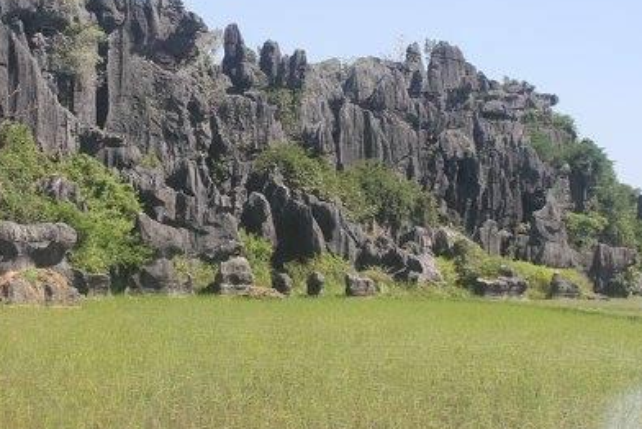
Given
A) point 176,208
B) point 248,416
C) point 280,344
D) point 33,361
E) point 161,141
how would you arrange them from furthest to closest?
point 161,141, point 176,208, point 280,344, point 33,361, point 248,416

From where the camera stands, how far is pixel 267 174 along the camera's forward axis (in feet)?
168

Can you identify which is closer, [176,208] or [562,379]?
[562,379]

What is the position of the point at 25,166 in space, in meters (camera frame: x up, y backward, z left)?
(1.42, -35.22, 8.70)

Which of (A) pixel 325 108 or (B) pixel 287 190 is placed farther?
(A) pixel 325 108

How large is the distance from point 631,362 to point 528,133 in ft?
190

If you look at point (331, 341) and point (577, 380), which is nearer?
point (577, 380)

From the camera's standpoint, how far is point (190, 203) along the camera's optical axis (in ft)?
136

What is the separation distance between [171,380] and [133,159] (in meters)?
31.1

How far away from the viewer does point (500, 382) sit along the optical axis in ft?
50.5

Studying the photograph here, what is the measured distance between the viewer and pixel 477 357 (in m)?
18.6

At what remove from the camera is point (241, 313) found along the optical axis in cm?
2824

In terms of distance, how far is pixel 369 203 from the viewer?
2225 inches

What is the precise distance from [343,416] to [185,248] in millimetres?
28256

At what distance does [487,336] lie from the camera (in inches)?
918

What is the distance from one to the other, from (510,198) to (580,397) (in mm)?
52125

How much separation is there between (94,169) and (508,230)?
29.7m

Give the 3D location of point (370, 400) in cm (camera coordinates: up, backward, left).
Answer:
(-197, -1315, -51)

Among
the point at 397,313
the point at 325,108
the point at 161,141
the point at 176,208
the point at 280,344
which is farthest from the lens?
the point at 325,108

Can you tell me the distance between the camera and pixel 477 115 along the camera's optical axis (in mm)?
71253

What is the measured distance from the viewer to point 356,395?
1350 cm

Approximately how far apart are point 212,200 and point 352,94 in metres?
24.5

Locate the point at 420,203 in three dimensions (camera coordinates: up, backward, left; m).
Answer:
(0.52, -59.16, -4.65)
